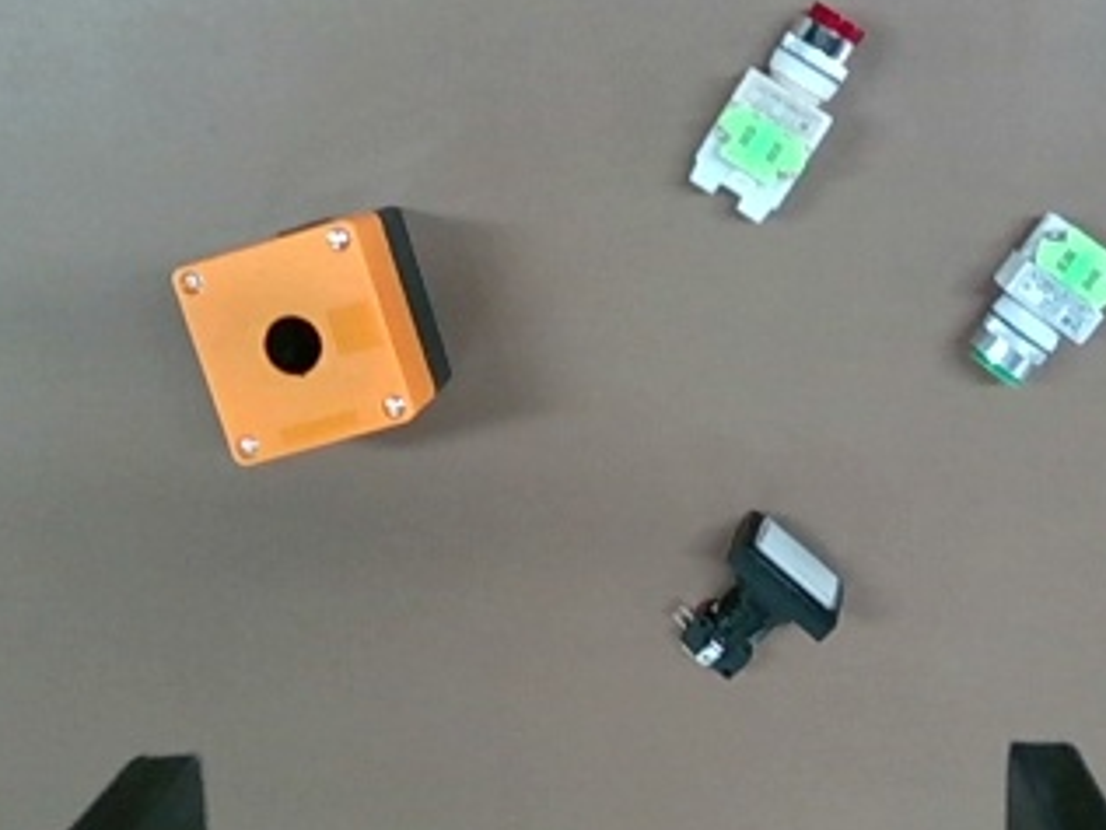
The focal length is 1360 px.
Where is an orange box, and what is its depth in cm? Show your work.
Location: (313, 323)
Endpoints: (203, 372), (427, 303)
Span in pixels = √((427 - 203)² + (372 - 303)²) = 234 px
Actual span ≈ 8.5 cm
Distance from the camera = focal length · actual span / span in pixels = 1360 · 8.5 / 234 = 49.4 cm
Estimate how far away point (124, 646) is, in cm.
57.8
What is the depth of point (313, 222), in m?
0.546
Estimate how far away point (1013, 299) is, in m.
0.515
